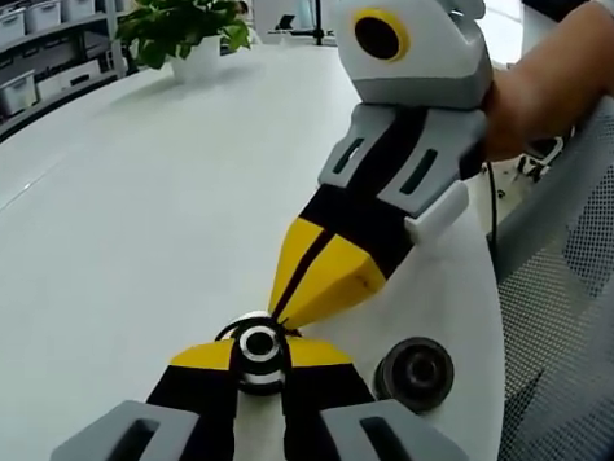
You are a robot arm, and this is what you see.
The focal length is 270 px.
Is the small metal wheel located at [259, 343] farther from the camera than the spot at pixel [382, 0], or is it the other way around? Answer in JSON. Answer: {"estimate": "small metal wheel located at [259, 343]"}
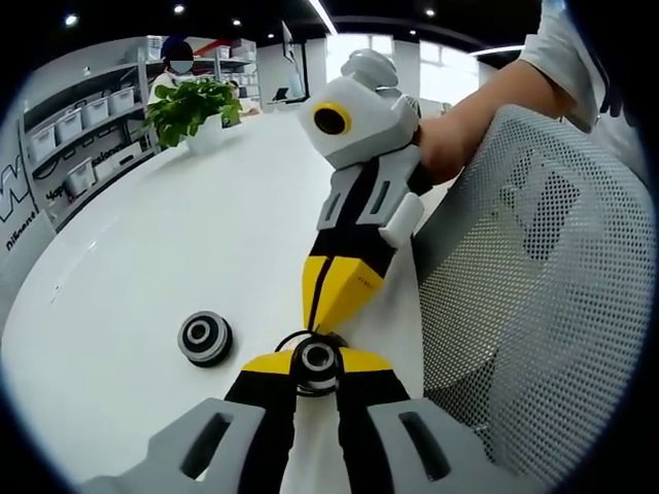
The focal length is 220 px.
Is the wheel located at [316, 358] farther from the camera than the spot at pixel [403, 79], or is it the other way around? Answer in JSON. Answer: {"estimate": "spot at pixel [403, 79]"}
